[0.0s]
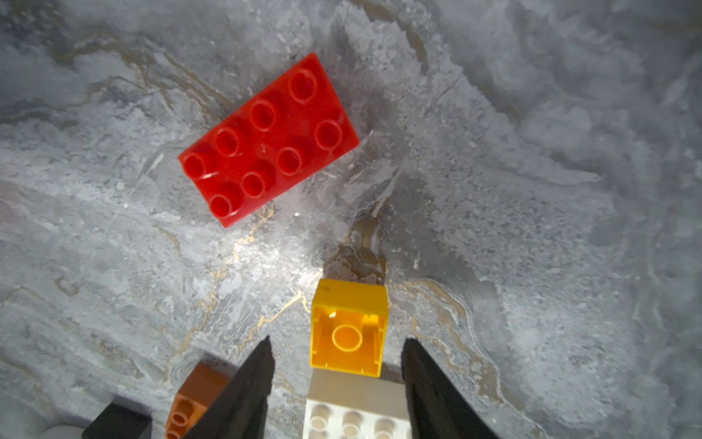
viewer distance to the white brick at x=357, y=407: 12.2 cm.
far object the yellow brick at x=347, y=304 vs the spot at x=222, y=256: The spot at x=222, y=256.
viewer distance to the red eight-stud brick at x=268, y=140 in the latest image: 8.6 cm.
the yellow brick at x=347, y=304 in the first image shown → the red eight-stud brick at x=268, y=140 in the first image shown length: 6.7 cm.
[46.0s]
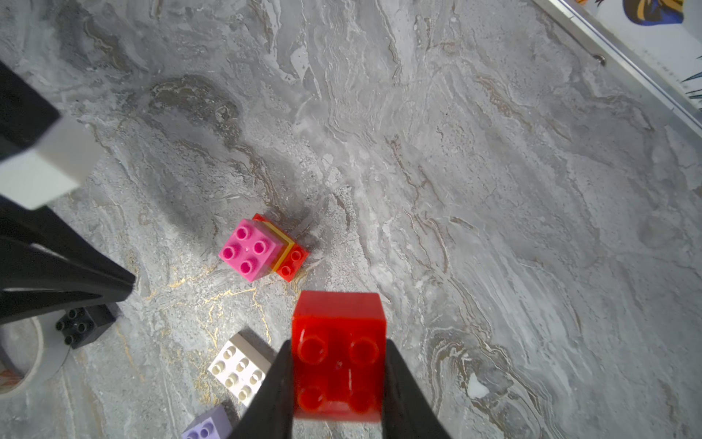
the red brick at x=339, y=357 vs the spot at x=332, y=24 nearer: The red brick at x=339, y=357.
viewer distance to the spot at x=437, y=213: 25.1 cm.
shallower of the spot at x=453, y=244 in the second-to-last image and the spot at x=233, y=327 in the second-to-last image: The spot at x=453, y=244 in the second-to-last image.
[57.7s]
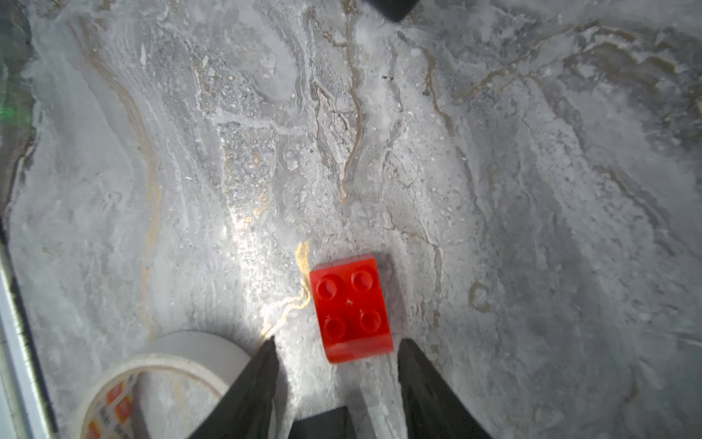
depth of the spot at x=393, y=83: 13.0 cm.
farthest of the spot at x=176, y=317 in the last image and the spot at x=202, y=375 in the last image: The spot at x=176, y=317 in the last image.
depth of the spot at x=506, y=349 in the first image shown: 12.5 cm.
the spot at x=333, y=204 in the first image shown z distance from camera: 11.2 cm.
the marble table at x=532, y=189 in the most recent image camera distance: 12.4 cm.
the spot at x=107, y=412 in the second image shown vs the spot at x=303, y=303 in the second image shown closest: The spot at x=303, y=303 in the second image shown.
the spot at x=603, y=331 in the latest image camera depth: 12.1 cm.
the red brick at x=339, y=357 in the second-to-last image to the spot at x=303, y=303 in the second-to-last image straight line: 2.1 cm.
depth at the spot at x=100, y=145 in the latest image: 14.2 cm.
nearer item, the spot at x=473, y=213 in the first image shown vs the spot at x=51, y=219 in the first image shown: The spot at x=473, y=213 in the first image shown.
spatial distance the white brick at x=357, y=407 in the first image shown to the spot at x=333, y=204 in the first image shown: 9.5 cm.
